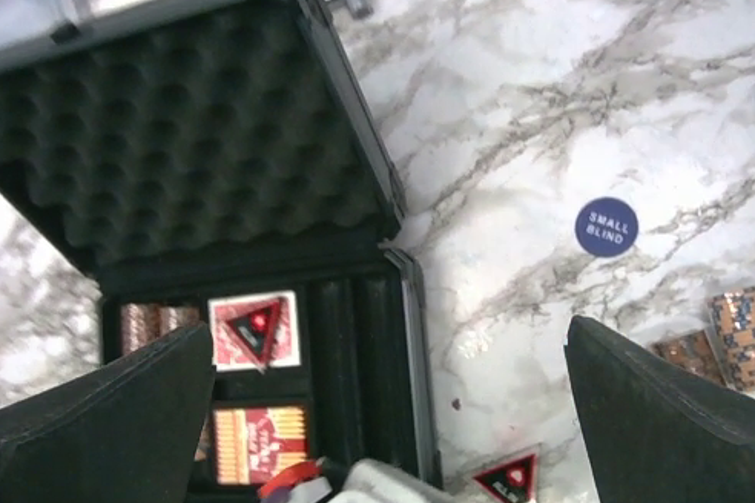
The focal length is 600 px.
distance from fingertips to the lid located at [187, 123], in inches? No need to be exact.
That's about 14 inches.
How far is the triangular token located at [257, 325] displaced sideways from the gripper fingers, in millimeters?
132 millimeters to the left, approximately.
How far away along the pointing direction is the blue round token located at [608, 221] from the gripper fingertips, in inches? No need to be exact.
Around 10 inches forward.
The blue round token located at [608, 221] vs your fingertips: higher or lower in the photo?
In the photo, the blue round token located at [608, 221] appears higher than the fingertips.
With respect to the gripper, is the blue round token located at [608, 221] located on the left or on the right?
I'm going with right.
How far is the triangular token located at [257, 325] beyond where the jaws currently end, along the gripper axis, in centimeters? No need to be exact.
22 centimeters or so.
